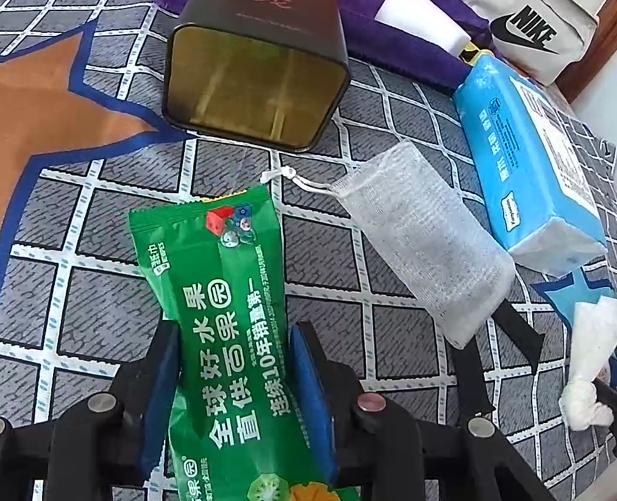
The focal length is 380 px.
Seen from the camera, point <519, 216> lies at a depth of 21.1 cm.
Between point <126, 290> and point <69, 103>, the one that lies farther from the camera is point <69, 103>.
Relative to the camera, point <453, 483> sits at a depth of 6.9 cm.
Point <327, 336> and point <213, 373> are 5.8 cm apart.
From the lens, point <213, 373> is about 11.1 cm away.
